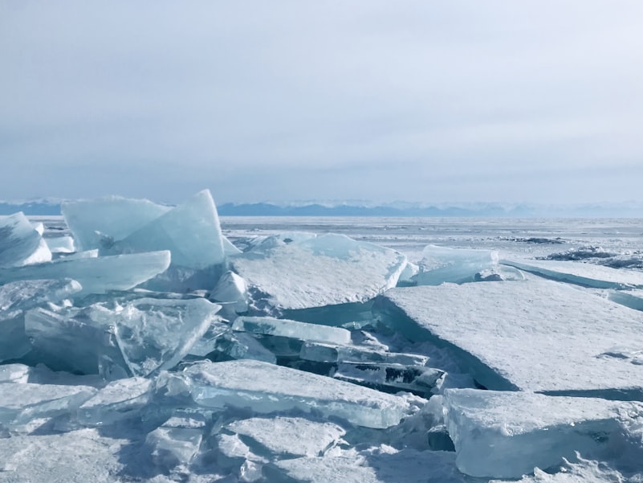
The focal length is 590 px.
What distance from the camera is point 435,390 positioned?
7.54 ft

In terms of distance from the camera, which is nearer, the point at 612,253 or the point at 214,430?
the point at 214,430

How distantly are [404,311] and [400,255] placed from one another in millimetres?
1442

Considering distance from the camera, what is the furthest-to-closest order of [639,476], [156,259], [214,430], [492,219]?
[492,219]
[156,259]
[214,430]
[639,476]

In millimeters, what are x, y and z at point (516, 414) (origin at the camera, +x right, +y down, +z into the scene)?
(556, 491, 1698)

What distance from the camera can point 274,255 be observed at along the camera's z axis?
13.5 ft

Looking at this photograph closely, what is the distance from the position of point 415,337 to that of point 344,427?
1.20 metres

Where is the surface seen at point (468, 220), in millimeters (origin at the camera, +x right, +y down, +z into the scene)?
(11996, -1712, 48122)

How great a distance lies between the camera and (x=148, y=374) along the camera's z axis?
242 cm

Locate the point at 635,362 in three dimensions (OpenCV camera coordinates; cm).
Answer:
(125, 48, 238)

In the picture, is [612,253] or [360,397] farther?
[612,253]

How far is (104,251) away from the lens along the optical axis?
424cm

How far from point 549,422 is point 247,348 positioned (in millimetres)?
1470

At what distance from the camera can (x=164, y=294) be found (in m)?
3.48

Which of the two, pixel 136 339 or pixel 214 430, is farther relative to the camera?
pixel 136 339

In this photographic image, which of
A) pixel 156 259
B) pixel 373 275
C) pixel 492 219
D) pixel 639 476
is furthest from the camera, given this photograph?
pixel 492 219

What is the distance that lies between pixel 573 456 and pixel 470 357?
810 mm

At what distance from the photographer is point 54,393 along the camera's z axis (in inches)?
84.7

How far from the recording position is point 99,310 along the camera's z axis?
8.88 feet

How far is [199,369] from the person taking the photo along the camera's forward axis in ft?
7.48

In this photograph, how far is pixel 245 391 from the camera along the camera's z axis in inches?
80.3

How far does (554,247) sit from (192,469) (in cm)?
1155

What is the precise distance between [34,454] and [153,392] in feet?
1.49
